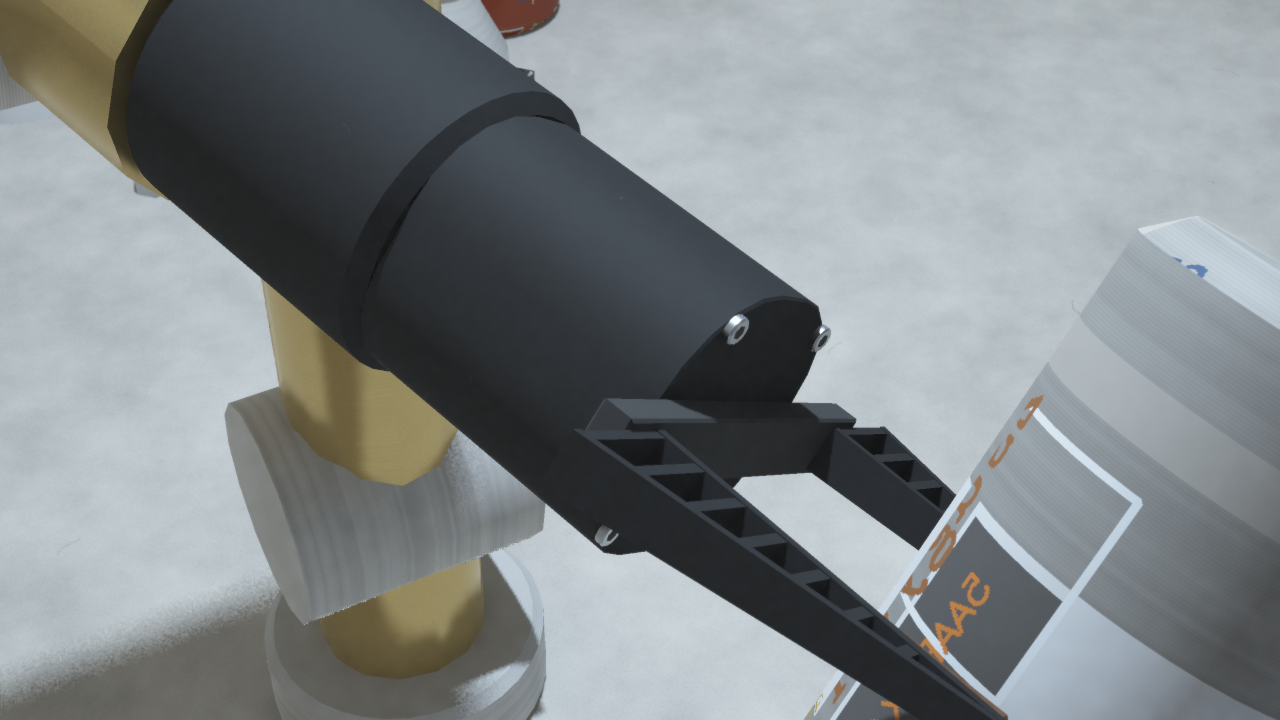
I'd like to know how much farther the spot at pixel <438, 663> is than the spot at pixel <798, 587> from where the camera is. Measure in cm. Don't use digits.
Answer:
forty-four centimetres
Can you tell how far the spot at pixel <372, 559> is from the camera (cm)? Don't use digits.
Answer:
sixty-two centimetres
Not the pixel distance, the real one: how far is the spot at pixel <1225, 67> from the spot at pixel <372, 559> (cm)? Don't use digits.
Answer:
sixty-six centimetres
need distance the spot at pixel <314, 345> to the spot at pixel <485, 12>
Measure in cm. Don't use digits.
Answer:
thirty-one centimetres
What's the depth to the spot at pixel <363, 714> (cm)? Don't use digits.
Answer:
sixty-seven centimetres
